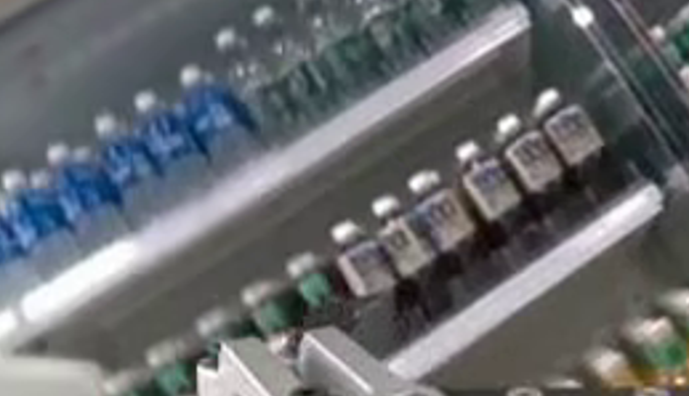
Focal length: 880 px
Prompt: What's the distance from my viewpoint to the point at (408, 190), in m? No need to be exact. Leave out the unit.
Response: 1.3

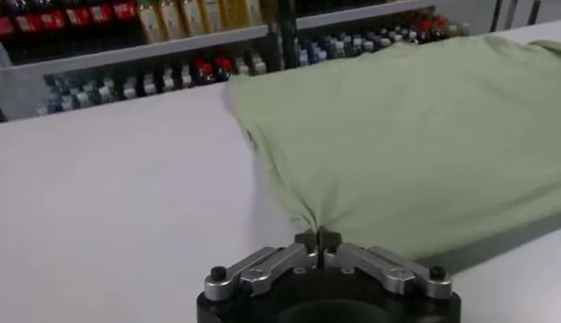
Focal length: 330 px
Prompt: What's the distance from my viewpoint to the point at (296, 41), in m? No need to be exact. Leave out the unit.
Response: 1.2

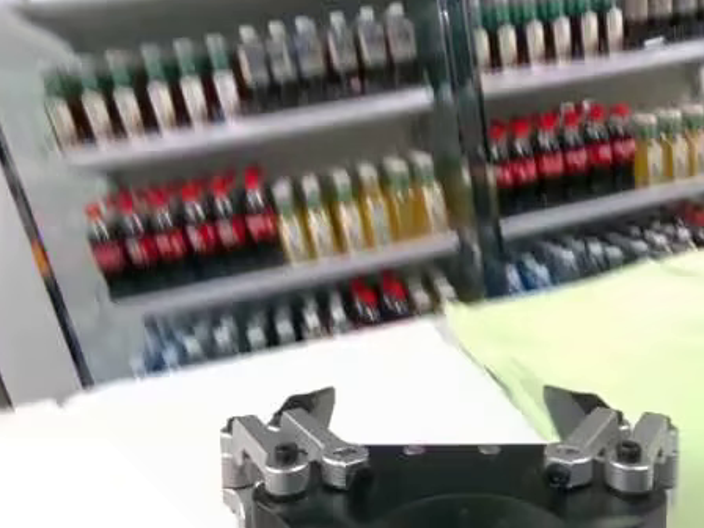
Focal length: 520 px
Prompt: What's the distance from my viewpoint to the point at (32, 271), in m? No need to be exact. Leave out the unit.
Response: 1.8

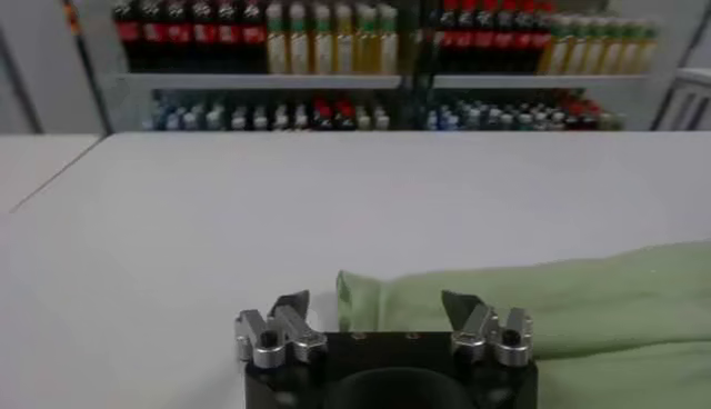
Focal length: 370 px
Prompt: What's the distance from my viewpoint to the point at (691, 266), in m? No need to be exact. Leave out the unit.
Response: 0.3

